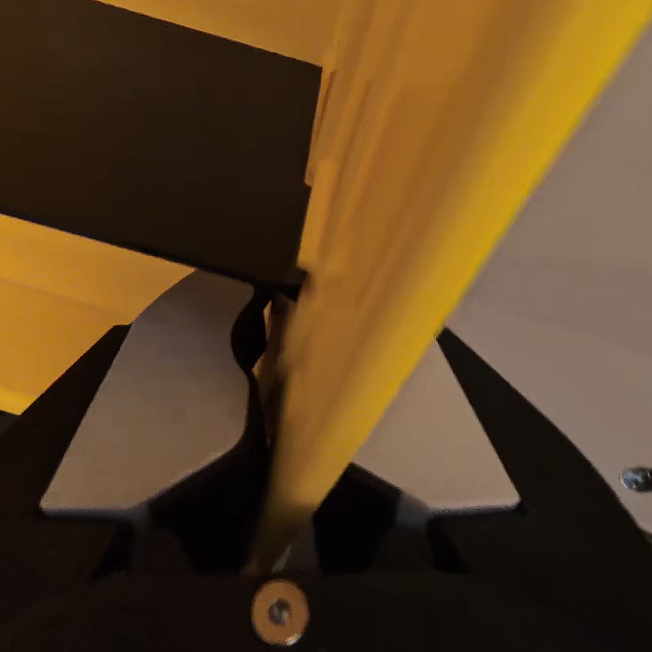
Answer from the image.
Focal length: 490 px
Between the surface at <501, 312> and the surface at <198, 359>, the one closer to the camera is the surface at <198, 359>.
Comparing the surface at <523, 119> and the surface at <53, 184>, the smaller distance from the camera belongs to the surface at <523, 119>.
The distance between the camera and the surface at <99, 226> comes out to 6.8 centimeters.
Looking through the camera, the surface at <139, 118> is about 8.4 centimeters away.
